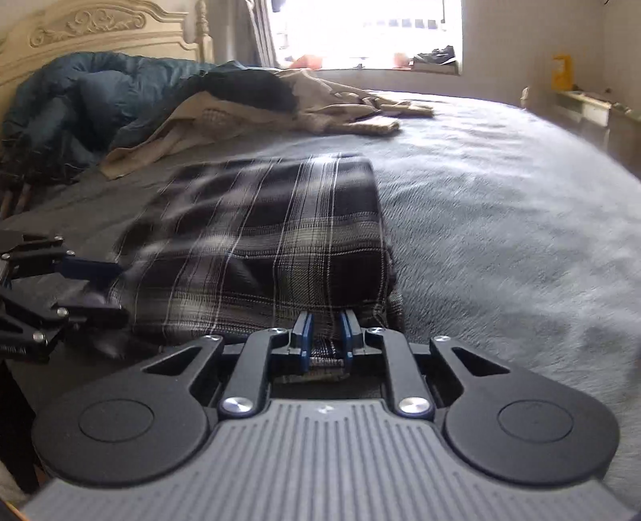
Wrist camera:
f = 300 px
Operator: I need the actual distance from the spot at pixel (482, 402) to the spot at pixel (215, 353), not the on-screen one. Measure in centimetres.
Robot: Estimated: 7.3 cm.
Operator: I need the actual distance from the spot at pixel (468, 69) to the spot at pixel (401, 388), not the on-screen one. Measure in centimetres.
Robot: Estimated: 236.1 cm.
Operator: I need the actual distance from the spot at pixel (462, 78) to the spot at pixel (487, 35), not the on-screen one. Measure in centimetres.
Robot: Estimated: 42.3 cm.
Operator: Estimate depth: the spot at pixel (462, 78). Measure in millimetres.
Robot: Close to 1756 mm.
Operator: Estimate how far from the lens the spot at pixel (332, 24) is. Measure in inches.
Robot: Close to 85.9 in.
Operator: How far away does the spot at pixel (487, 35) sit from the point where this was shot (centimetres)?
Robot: 149.3 cm or so.
